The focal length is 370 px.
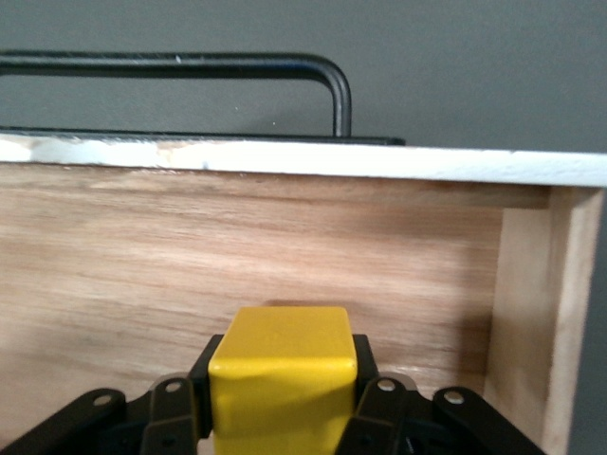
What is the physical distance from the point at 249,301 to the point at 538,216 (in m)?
0.13

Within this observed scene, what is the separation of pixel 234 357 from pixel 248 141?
7.2cm

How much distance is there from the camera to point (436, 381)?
0.592ft

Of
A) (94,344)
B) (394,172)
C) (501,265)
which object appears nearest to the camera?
(394,172)

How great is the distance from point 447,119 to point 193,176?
21.0 centimetres

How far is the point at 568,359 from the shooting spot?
0.13m

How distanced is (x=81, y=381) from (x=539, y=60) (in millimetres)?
357

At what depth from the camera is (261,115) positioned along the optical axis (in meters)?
0.28

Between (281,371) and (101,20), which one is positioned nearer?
(281,371)

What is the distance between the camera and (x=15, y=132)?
0.408ft

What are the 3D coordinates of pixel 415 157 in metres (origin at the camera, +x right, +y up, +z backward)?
(0.030, 0.019, -0.099)

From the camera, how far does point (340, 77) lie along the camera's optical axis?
137 mm

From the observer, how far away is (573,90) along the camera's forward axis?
0.851 feet

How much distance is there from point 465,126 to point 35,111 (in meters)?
0.34

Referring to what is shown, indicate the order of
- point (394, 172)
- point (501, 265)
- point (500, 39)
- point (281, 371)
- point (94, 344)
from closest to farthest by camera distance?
point (394, 172)
point (281, 371)
point (501, 265)
point (94, 344)
point (500, 39)

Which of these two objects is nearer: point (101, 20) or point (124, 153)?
point (124, 153)

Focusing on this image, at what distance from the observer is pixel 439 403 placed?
0.352 feet

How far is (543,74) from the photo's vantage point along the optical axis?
0.26 meters

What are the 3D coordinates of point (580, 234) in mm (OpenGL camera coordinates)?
(92, -2, -121)

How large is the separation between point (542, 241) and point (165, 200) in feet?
0.53

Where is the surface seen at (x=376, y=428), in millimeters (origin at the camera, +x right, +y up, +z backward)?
(17, -48, -88)

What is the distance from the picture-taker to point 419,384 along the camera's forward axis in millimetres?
182

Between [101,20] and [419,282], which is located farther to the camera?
[101,20]
